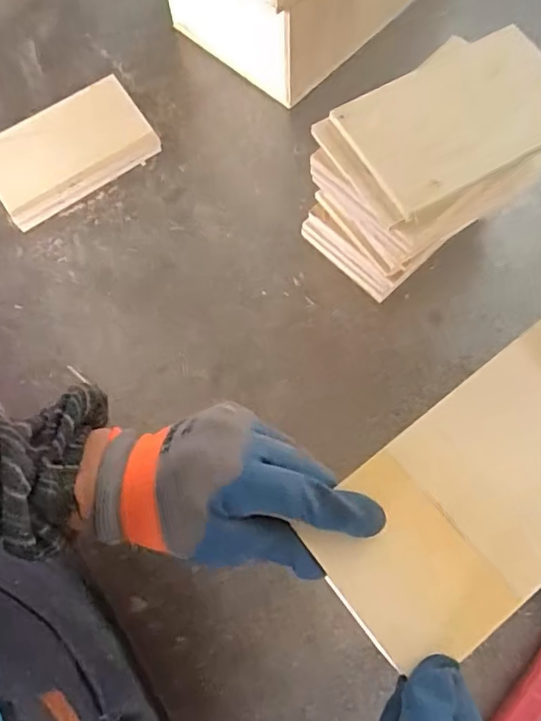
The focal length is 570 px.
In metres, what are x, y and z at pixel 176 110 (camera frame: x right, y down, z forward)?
(-0.114, -0.305, 0.705)

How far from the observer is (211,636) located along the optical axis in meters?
0.503

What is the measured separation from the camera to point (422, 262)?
2.013ft

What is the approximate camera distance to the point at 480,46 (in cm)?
49.1

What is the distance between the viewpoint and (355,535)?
1.046 ft

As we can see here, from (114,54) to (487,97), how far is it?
20.41 inches

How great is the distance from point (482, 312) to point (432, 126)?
20.8 cm

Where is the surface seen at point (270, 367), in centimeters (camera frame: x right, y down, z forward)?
(0.0, 0.8, 58.4)

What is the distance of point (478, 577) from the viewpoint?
0.310 meters

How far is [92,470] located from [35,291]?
346 millimetres

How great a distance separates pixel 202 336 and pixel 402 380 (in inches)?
8.36

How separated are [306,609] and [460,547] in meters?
0.231

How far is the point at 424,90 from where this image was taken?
18.54 inches

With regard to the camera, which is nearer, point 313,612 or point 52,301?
point 313,612

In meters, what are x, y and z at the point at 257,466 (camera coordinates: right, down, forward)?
(-0.007, 0.058, 0.309)

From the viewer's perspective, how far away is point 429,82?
475 mm

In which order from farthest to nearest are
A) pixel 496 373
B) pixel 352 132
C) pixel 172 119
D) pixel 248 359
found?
pixel 172 119, pixel 248 359, pixel 352 132, pixel 496 373

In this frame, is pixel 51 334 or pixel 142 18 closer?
pixel 51 334

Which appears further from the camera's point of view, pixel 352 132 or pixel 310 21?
pixel 310 21

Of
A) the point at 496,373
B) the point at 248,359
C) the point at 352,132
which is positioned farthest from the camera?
the point at 248,359

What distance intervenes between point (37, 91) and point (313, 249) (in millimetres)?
389

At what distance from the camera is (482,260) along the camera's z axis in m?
0.615

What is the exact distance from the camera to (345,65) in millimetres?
712
